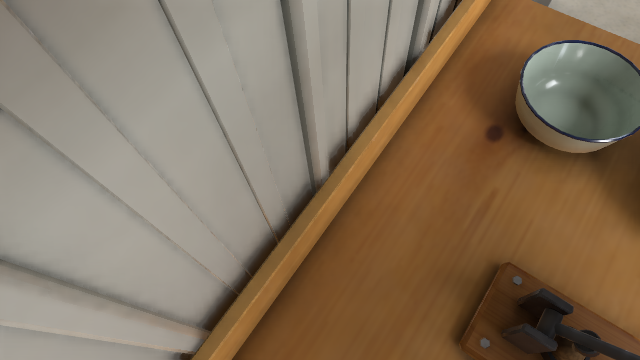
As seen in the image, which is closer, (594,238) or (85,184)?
(85,184)

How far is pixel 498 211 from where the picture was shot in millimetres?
557

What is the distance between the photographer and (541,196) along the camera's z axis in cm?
56.3

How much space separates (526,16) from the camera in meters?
0.695

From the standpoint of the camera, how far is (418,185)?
1.898ft

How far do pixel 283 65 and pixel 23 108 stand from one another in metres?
0.183

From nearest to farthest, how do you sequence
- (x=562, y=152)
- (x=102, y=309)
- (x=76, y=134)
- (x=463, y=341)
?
1. (x=76, y=134)
2. (x=102, y=309)
3. (x=463, y=341)
4. (x=562, y=152)

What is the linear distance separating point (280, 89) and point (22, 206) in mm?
190

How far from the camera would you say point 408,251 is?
541 mm

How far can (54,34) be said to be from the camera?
0.512 feet

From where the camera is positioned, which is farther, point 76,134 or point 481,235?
point 481,235

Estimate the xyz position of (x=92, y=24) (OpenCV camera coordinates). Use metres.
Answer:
(-0.089, -0.061, 0.167)

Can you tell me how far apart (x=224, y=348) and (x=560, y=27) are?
2.252 feet

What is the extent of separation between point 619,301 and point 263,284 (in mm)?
420

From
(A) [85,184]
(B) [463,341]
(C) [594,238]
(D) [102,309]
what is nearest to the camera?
(A) [85,184]

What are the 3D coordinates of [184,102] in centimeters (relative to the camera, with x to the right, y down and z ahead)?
(-7.6, -4.3, 23.8)

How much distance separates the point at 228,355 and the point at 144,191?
0.297 metres

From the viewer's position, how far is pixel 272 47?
285 millimetres

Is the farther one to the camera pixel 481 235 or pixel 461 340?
pixel 481 235

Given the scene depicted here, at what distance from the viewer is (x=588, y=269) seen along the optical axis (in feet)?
1.708

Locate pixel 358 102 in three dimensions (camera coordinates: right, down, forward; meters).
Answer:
(0.045, -0.091, 0.496)

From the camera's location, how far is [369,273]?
0.532m

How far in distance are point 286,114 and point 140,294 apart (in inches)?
7.03
